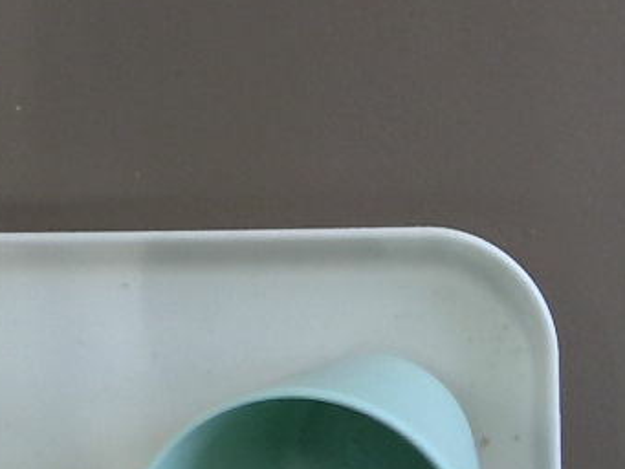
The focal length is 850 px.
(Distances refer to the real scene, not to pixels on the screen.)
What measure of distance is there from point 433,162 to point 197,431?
0.320ft

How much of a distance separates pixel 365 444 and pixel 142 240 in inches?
3.54

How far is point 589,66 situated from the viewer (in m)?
0.230

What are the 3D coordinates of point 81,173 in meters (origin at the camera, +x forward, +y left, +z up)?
(0.267, 0.072, 0.019)

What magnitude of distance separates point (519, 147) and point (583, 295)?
0.149 ft

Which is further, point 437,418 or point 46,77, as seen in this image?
point 46,77

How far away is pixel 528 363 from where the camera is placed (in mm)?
238

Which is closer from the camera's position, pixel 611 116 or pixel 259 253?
pixel 611 116

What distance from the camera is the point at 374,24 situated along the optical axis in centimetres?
24.3

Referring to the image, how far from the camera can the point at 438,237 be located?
23.8cm

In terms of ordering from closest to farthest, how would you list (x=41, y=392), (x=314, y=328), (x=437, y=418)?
1. (x=437, y=418)
2. (x=314, y=328)
3. (x=41, y=392)

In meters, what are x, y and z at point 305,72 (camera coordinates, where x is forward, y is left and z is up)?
(0.248, 0.002, 0.048)

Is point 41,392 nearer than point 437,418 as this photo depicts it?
No

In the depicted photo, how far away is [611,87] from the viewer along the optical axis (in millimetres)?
230

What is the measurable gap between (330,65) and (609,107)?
0.080 metres

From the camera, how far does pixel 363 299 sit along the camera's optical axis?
0.249 metres

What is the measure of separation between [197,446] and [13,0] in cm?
15.0

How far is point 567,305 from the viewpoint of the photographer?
0.780ft

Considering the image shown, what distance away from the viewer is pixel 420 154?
243 mm

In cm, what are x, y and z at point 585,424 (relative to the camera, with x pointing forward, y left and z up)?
(24.0, -7.7, -5.3)

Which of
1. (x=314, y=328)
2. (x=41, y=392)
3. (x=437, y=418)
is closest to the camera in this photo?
(x=437, y=418)

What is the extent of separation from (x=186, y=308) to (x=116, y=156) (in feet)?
0.169

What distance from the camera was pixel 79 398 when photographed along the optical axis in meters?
0.272
